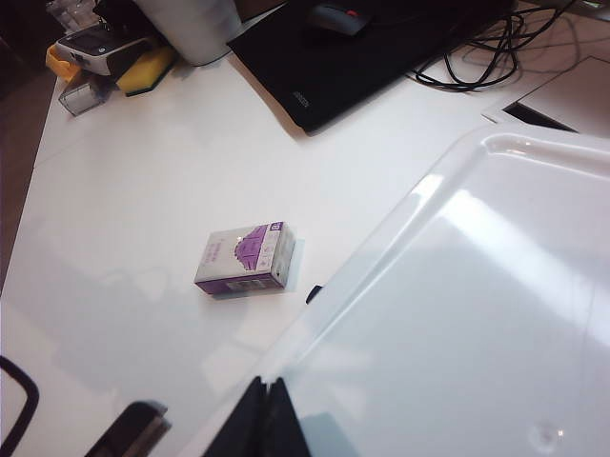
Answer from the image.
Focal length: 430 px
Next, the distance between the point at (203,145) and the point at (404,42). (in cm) 27.8 cm
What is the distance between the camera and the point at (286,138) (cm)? 50.0 cm
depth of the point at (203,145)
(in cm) 57.0 cm
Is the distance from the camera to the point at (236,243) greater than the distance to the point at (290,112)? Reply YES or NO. NO
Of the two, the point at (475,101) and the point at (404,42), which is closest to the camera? the point at (475,101)
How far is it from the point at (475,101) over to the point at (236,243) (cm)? 25.9 cm
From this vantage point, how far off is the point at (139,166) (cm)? 60.5 cm
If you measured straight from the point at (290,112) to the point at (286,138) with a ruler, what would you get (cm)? 2.9 cm
